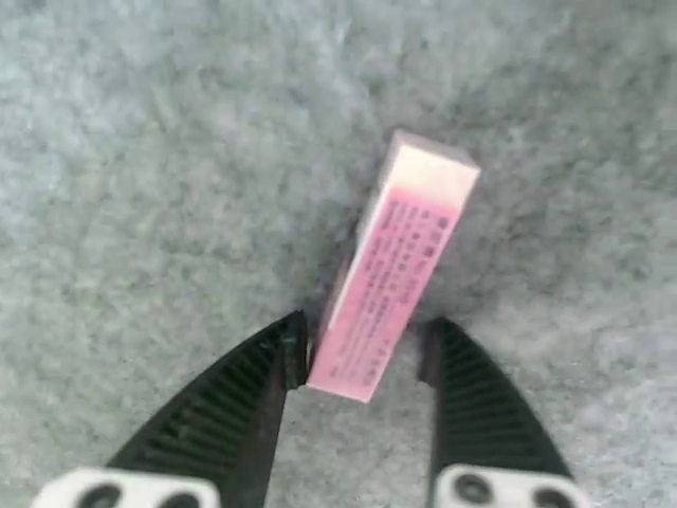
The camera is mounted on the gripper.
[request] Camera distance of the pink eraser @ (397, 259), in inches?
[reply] Maybe 3.9 in.
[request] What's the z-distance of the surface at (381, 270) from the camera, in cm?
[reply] 10.1 cm.
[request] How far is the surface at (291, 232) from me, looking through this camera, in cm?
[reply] The camera is 11.2 cm from the surface at (291, 232).
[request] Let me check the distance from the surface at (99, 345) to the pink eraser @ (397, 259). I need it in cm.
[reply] About 8.6 cm.
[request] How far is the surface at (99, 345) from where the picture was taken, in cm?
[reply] The surface at (99, 345) sits about 12.9 cm away.
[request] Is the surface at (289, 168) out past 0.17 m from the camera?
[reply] no
